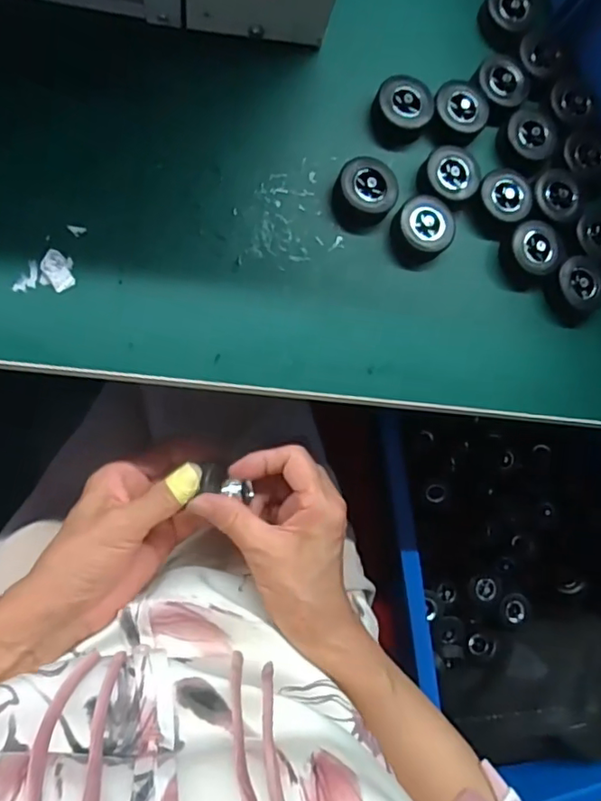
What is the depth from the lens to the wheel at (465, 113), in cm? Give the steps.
Edge pixels: (462, 82), (462, 145)
Real size parallel to the image plane ≈ 4.2 cm
Size in pixels = 145 - 82 = 63 px
Focal length ≈ 550 px
Distance from the camera = focal length · real size / size in pixels = 550 · 4.2 / 63 = 36.7 cm
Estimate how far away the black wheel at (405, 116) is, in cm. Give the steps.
Edge pixels: (401, 75), (401, 146)
Real size parallel to the image plane ≈ 4.6 cm
Size in pixels = 146 - 75 = 71 px
Distance from the camera = focal length · real size / size in pixels = 550 · 4.6 / 71 = 35.6 cm
